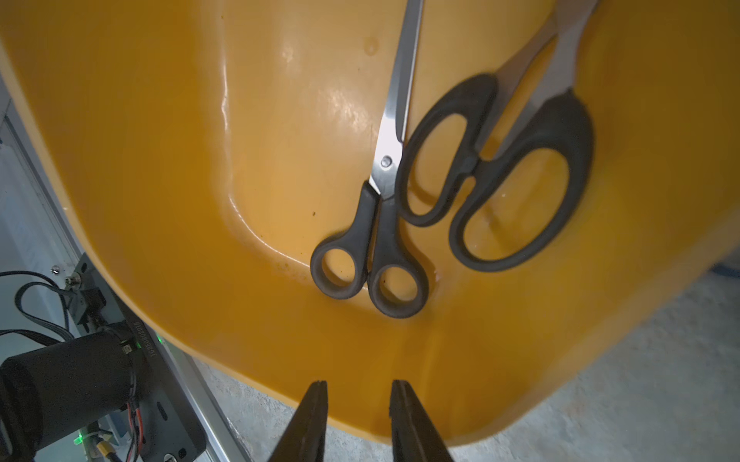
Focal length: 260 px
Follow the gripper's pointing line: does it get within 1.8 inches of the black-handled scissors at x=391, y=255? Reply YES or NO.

YES.

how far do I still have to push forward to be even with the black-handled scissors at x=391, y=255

45 millimetres.

